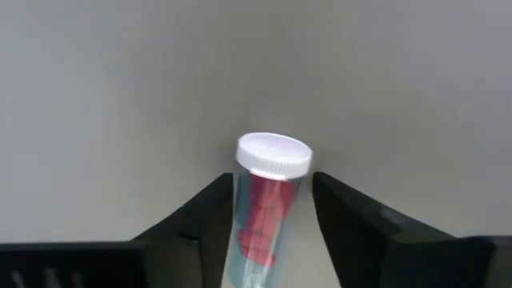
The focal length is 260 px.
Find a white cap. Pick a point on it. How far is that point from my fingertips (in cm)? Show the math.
Where the fingertips would meet: pixel (278, 188), depth ≈ 10.9 cm
White cap: pixel (274, 155), depth ≈ 8.7 cm
Ahead = object depth - fingertip depth = 8.7 - 10.9 = -2.2 cm
Right of the fingertips ≈ -0.4 cm
Down from the fingertips ≈ -1.5 cm
Straight-line distance = sqrt(ahead^2 + right^2 + down^2) = sqrt((-2.2)^2 + (-0.4)^2 + (-1.5)^2) = 2.7 cm
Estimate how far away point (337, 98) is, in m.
0.095
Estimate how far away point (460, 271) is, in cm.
4.2
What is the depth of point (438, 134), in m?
0.093
